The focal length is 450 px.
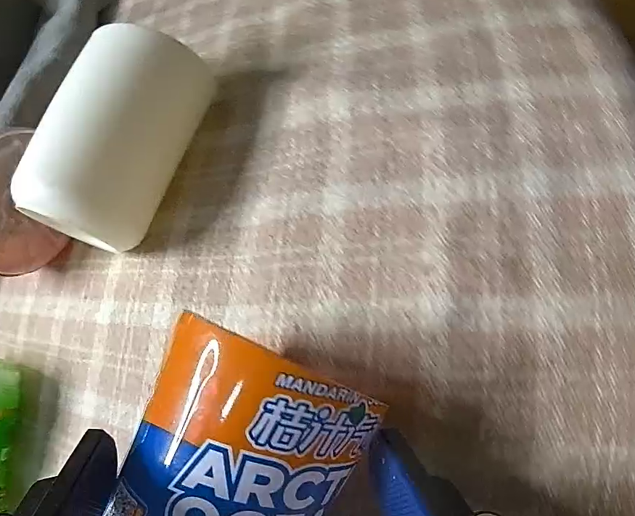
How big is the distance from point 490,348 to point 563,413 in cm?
3.3

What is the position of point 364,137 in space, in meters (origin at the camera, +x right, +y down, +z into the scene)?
(0.021, -0.051, 0.184)

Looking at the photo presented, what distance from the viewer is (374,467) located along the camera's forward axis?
10.9 centimetres

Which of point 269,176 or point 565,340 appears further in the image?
point 269,176

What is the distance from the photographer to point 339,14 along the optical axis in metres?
0.222

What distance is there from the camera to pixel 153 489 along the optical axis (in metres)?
0.085

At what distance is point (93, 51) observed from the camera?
6.71 inches

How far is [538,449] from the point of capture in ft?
0.385

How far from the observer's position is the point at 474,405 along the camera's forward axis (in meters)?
0.130

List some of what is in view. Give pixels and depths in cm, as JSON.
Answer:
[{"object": "checked blanket", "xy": [434, 215], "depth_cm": 16.0}]

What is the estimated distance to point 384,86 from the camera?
191mm

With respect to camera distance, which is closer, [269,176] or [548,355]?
[548,355]

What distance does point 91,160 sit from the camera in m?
0.163

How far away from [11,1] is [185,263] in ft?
1.206

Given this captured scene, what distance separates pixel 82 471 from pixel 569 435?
0.446ft

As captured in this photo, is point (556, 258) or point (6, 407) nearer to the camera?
point (556, 258)

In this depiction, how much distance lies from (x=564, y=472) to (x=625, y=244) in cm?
7.8

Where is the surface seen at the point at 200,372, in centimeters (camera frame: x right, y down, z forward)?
(-2.5, 2.4, 9.1)
